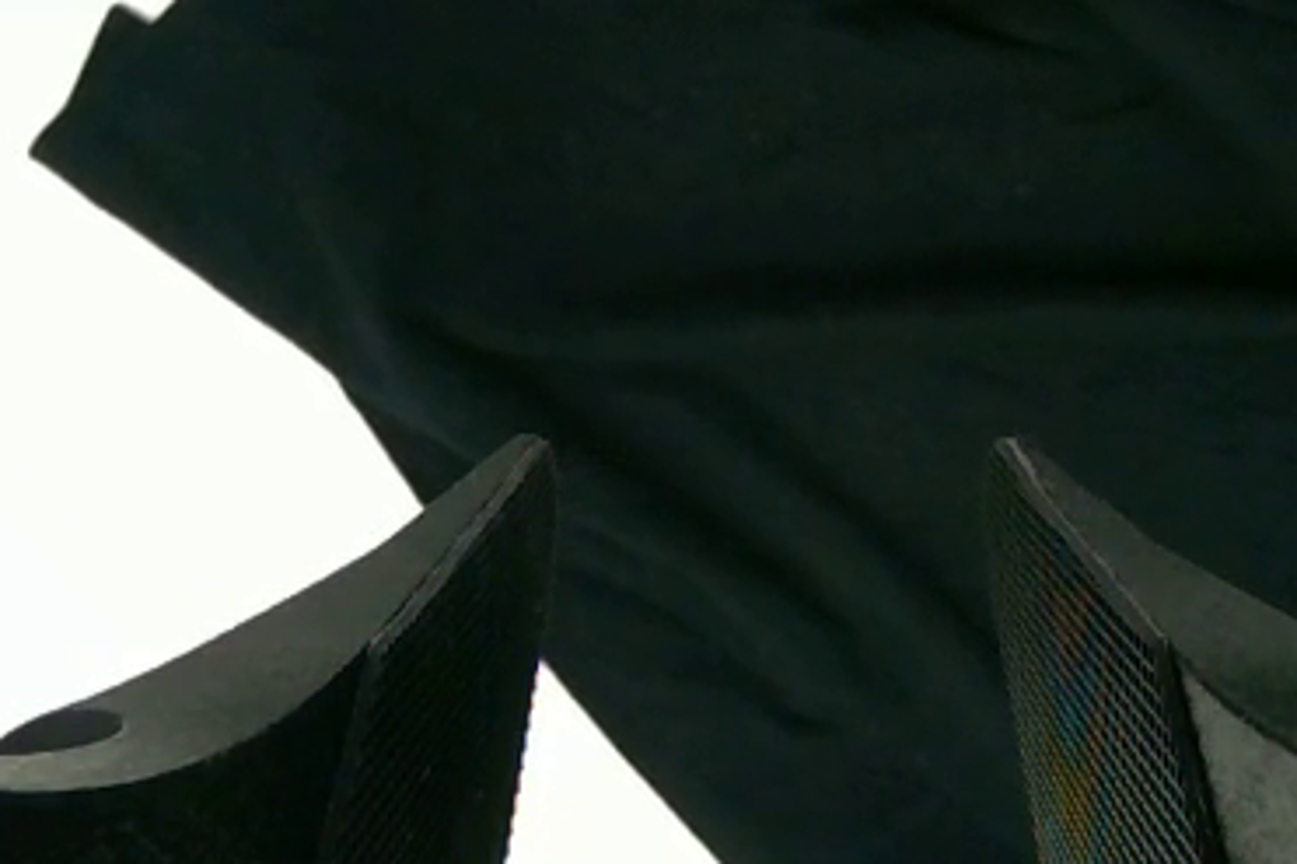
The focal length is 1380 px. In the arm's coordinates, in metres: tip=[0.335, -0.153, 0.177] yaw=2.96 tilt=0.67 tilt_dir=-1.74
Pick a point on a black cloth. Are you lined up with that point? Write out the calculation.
Black cloth: at (788, 131)
Going straight down, the gripper lands at: (776, 254)
Error right in the picture ≈ 0.002 m
Error up in the picture ≈ 0.027 m
Picture right, in the arm's axes = (cos(yaw), sin(yaw)) = (cos(2.96), sin(2.96)) = (-0.984, 0.181)
Picture up, in the arm's axes = (-sin(yaw), cos(yaw)) = (-0.181, -0.984)
Move = error right × picture right + error up × picture up = 0.002 × (-0.984, 0.181) + 0.027 × (-0.181, -0.984) = (-0.007, -0.026) m
Target = tip + move = (0.335, -0.153) + (-0.007, -0.026) = (0.328, -0.179) m
Length of the move = √((-0.007)² + (-0.026)²) = 0.027 m
Lined up (within 0.02 m)? 0.027 ≥ 0.02, so no
